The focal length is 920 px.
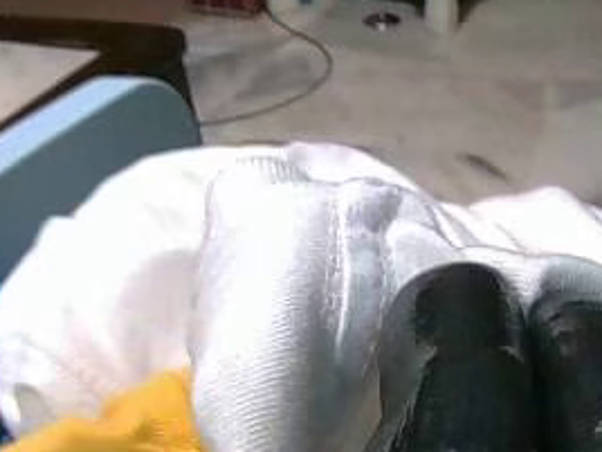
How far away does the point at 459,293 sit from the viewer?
85 mm

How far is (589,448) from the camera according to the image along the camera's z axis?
62mm

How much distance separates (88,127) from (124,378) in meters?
0.172

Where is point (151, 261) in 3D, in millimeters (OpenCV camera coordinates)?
(-44, 11, 286)

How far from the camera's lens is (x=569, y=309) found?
85 millimetres

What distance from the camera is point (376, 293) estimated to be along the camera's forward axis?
4.00 inches

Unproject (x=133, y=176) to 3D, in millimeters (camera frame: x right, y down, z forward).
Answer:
(-58, -17, 340)

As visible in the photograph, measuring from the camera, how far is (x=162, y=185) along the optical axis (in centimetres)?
32.9

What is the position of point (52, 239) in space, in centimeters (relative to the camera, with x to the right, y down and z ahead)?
(-8.1, 0.5, 31.8)

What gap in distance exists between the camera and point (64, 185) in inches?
15.86

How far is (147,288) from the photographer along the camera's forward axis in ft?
0.923

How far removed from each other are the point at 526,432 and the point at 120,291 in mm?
229

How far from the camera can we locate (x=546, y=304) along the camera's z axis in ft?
0.292

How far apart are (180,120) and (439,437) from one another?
415 millimetres

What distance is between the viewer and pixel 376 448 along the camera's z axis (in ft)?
0.231

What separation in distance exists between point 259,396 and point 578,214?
252 mm
